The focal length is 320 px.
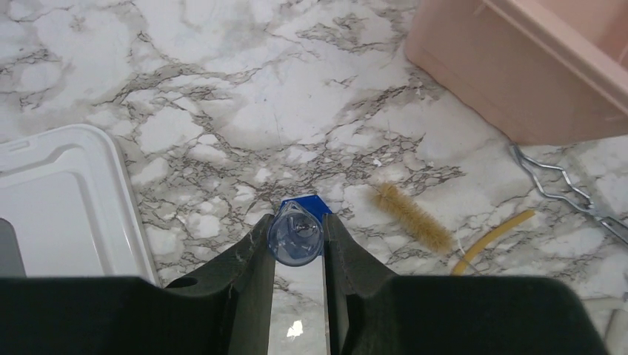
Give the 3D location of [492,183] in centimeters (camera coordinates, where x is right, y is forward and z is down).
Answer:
(17.9, 32.5, 0.3)

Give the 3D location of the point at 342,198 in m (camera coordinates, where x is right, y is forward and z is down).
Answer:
(0.024, 0.309, 0.017)

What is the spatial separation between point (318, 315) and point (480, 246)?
6.77 inches

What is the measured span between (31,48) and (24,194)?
13.8cm

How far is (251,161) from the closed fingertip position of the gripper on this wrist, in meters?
0.169

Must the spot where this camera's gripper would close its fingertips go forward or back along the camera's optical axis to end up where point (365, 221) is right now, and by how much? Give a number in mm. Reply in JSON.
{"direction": "forward", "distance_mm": 159}

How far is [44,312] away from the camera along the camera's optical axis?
3.2cm

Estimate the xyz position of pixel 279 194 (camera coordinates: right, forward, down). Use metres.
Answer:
(-0.035, 0.303, 0.013)

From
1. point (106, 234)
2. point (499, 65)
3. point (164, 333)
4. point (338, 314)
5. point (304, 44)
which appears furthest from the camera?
point (304, 44)

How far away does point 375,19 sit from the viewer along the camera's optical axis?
1.086 ft

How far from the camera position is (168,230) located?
290mm

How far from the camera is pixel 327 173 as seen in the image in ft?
1.016

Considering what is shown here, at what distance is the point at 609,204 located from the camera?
335 mm

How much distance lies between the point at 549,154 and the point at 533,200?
0.054 metres

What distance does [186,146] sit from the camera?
0.300 metres

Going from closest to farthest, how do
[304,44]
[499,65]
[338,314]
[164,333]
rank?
[164,333] → [338,314] → [499,65] → [304,44]

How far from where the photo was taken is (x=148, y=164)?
29.5cm

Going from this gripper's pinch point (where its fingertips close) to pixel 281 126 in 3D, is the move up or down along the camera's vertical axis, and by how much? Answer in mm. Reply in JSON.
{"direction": "up", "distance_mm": 71}

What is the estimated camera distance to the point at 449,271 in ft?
1.020

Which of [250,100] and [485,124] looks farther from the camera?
[485,124]

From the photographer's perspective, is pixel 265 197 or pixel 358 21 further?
pixel 358 21

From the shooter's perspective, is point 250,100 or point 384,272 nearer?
point 384,272

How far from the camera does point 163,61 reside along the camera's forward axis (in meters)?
0.306

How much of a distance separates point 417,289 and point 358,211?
10.90 inches

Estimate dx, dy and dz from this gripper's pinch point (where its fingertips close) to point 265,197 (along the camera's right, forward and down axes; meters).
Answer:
(-0.041, 0.153, -0.004)

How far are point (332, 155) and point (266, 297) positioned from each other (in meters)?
0.214

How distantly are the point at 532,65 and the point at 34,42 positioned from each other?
421 mm
